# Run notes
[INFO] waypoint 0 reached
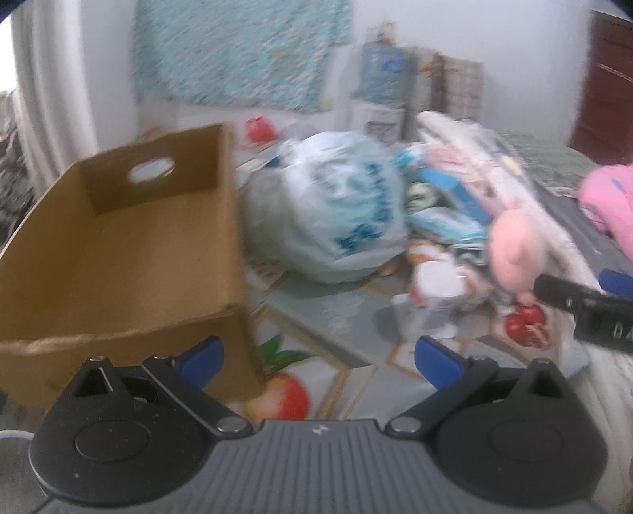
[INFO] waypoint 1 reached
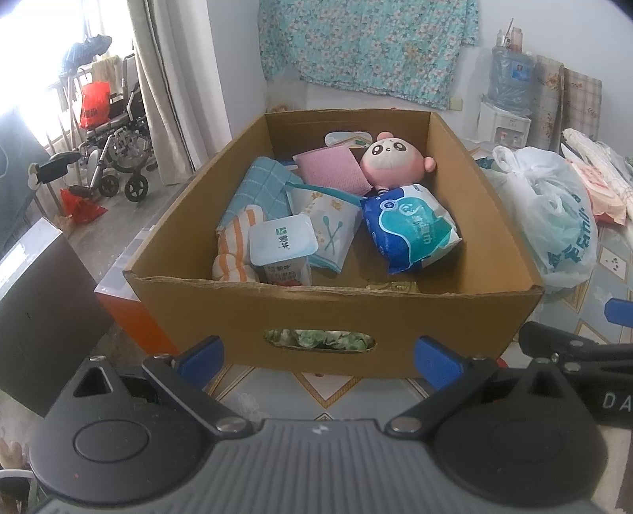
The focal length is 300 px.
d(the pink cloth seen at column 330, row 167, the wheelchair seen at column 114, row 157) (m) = 1.473
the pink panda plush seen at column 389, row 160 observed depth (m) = 0.384
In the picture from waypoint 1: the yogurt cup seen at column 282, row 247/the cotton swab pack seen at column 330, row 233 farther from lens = cotton swab pack
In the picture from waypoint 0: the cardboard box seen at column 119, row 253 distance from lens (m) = 0.345
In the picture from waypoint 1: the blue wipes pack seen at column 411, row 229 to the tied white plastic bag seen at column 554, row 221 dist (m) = 0.175
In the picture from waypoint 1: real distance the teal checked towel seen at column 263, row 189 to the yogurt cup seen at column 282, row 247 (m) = 0.120
